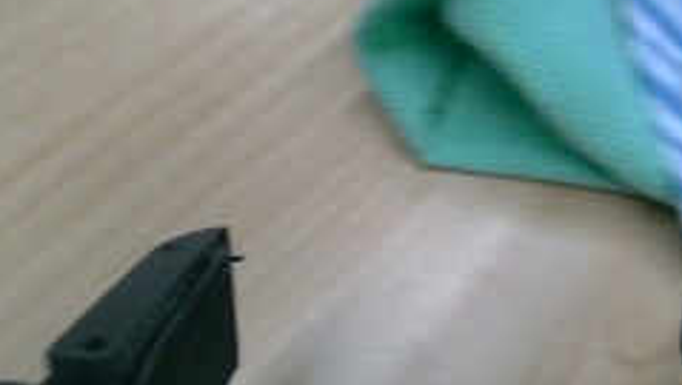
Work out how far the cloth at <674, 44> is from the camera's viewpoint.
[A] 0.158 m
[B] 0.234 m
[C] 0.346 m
A
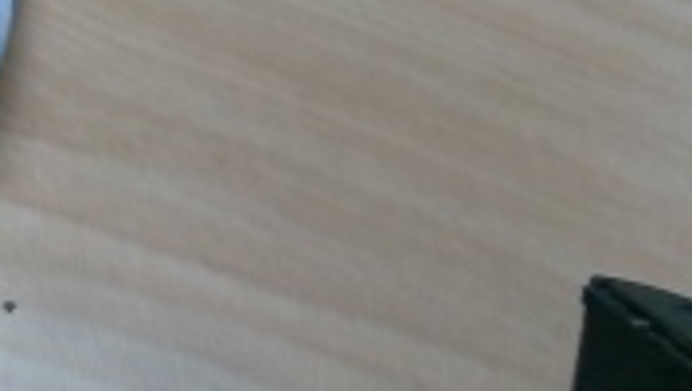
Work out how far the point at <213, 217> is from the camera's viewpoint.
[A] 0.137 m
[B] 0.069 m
A
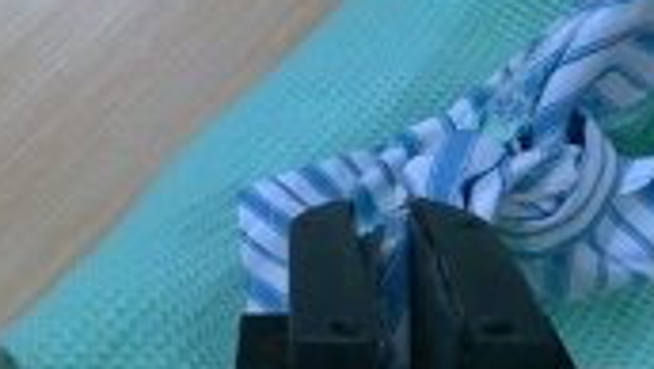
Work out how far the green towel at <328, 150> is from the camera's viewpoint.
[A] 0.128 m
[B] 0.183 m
B
